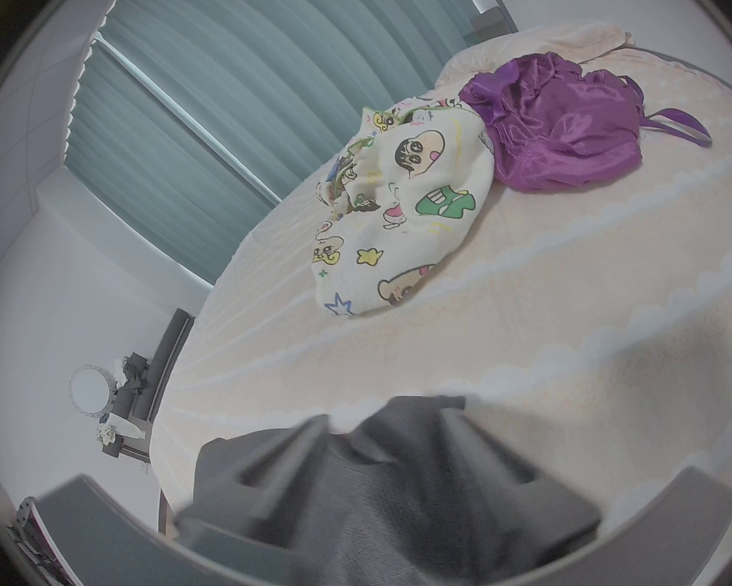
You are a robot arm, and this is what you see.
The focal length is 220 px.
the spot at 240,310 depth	18.9 in
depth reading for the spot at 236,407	10.1 in
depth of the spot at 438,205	6.6 in
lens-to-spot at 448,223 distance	6.0 in
